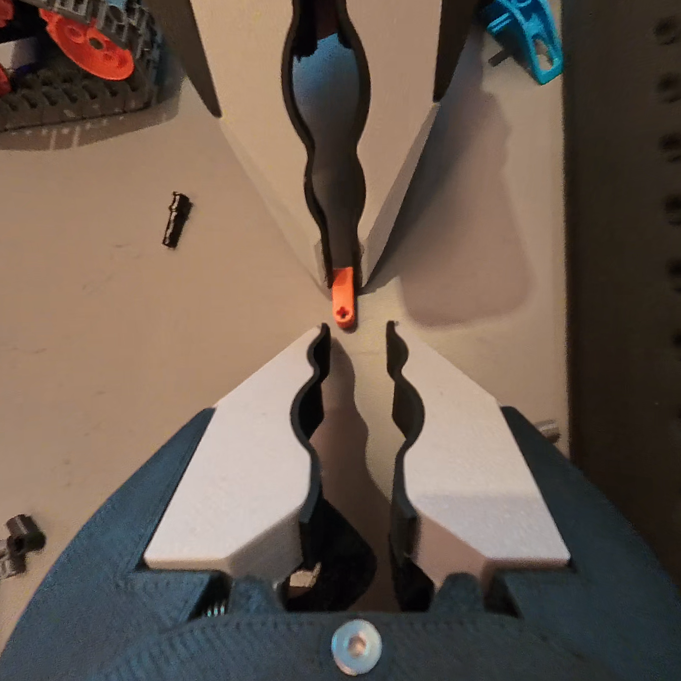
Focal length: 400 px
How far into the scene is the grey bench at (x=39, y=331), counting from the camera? Around 7.7 inches
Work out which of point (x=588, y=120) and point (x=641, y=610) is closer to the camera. Point (x=641, y=610)
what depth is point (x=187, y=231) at Around 7.5 inches
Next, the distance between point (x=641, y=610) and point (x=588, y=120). Around 6.1 inches
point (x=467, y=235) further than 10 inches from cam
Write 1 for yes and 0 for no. 0
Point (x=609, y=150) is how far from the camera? Around 5.3 inches
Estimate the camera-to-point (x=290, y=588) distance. Around 5.5 inches
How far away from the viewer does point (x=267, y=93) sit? Around 4.6 inches
